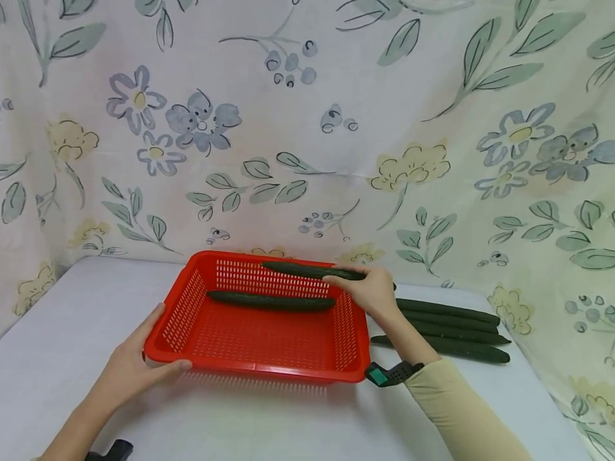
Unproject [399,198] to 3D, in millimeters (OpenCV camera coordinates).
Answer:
(175, -67, 584)

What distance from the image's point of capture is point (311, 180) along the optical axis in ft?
1.839

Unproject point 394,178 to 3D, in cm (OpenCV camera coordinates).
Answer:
(15.6, -10.5, 55.0)

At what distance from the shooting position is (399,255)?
687 millimetres

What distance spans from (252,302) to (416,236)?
38.1 cm

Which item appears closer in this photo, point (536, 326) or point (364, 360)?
point (364, 360)

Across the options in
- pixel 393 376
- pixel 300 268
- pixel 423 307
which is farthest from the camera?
pixel 423 307

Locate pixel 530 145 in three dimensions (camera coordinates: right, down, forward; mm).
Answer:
(373, -158, 526)

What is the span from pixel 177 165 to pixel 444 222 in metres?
0.535

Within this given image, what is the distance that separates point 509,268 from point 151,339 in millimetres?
739

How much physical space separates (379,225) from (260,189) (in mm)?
259

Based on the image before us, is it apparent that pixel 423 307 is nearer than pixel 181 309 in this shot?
No

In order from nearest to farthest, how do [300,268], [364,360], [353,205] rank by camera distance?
[364,360]
[300,268]
[353,205]

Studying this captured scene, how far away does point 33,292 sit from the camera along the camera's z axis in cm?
56.8

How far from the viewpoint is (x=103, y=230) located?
0.654 m

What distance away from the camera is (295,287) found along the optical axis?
2.194ft

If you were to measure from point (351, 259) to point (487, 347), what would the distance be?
1.063ft

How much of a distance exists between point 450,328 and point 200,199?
0.583 metres

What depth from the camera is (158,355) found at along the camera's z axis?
0.431 metres

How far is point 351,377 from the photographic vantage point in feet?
1.468

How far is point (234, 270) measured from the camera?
645 millimetres

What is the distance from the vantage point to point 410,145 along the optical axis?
1.678 feet

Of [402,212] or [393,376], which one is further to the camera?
[402,212]
